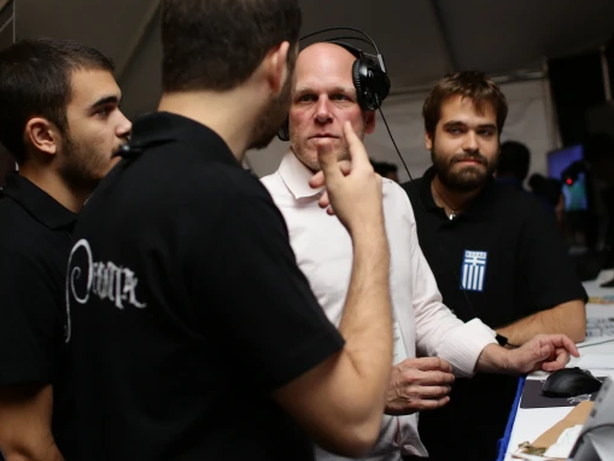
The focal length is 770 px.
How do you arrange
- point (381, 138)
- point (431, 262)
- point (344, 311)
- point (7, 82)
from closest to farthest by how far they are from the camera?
point (344, 311)
point (7, 82)
point (431, 262)
point (381, 138)

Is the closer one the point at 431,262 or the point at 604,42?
the point at 431,262

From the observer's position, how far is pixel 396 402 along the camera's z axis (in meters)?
1.44

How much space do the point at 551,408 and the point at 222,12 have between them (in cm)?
93

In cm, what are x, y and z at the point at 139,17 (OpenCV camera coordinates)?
(-109, -139, 510)

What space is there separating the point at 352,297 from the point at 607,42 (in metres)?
6.38

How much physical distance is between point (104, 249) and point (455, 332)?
3.40 ft

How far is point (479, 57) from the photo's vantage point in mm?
6108

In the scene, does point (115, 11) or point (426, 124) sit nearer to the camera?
point (426, 124)

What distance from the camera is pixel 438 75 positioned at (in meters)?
6.09

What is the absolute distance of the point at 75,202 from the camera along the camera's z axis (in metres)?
1.74

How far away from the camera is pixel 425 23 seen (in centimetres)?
574

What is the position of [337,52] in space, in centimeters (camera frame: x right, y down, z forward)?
(7, -39, 169)

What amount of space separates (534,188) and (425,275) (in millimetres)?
3969

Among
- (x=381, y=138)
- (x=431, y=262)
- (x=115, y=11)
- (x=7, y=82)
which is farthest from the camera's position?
(x=381, y=138)

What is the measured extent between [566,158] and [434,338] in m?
4.48

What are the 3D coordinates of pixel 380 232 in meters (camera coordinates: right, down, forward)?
(0.10, 0.00, 1.05)

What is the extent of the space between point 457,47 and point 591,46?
1.38 m

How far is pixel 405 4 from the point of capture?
18.1 ft

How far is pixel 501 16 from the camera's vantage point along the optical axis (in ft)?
19.0

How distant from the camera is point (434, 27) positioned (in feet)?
19.0

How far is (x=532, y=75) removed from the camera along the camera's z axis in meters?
6.23

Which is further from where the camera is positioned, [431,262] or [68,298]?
[431,262]
